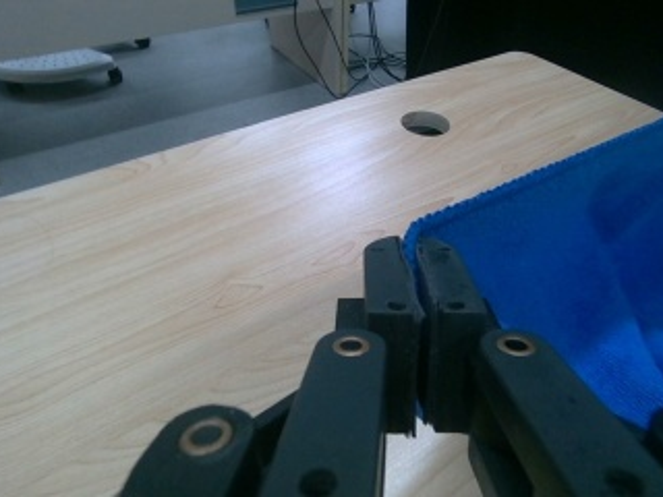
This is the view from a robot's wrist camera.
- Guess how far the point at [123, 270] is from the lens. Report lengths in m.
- Approximately 0.30 m.
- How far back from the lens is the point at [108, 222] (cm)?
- It's about 34 cm away.
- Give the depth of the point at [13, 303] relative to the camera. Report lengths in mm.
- 286 mm from the camera.
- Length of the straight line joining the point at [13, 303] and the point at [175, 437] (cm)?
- About 29 cm, straight-line.
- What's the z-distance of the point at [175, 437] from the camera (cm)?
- The camera is 6 cm from the point at [175, 437].
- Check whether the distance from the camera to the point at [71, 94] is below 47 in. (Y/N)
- N.
